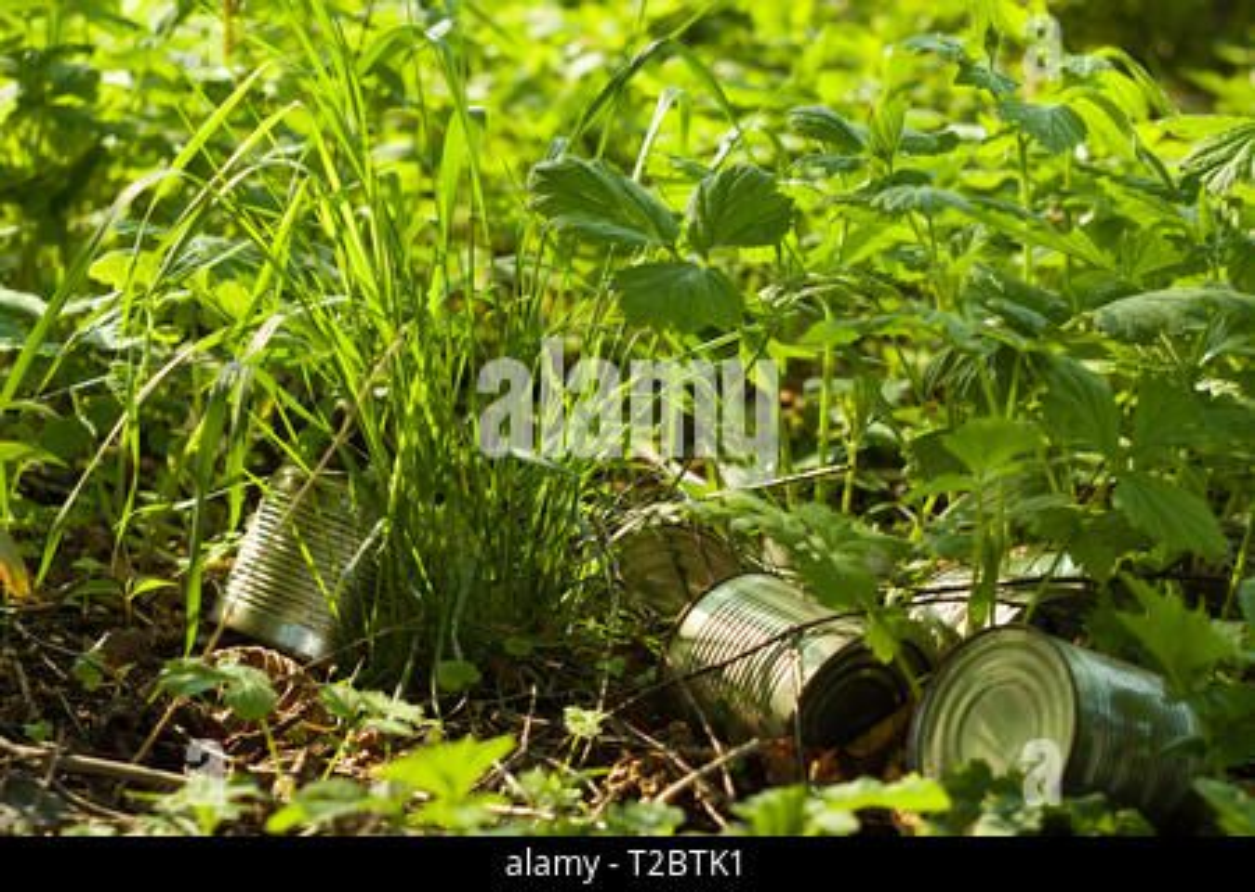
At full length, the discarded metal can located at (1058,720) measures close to 12 cm.
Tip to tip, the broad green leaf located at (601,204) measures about 7 cm.
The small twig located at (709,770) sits 91 cm from the camera.
